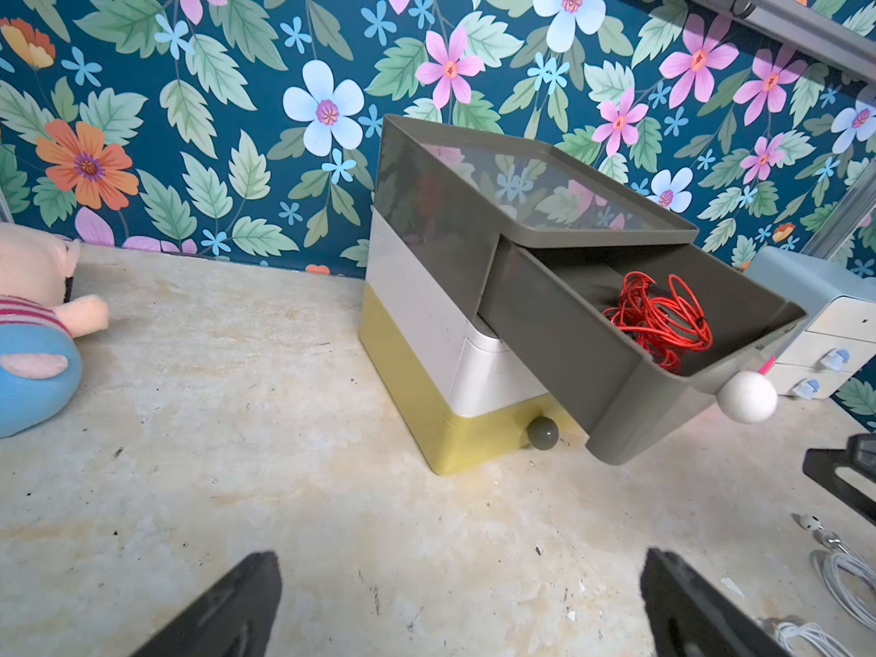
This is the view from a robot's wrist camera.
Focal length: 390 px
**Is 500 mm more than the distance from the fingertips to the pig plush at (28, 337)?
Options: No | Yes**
Yes

